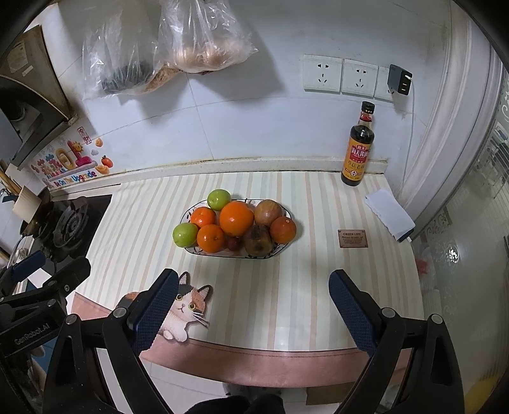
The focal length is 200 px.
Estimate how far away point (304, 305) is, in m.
0.357
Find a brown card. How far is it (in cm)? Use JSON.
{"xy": [349, 238], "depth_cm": 42.7}
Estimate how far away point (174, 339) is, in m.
0.337
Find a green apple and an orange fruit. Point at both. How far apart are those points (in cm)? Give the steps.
Green apple: pixel (184, 233), depth ≈ 40.6 cm
Orange fruit: pixel (235, 216), depth ≈ 41.0 cm
Offset across the image ≈ 11.7 cm
Depth offset = 41.0 - 40.6 = 0.4 cm
Straight-line distance = √(offset across the image² + depth offset²) = √(11.7² + 0.4²) = 11.7 cm
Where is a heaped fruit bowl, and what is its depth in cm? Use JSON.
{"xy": [193, 250], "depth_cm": 43.6}
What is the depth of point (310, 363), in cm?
28.6
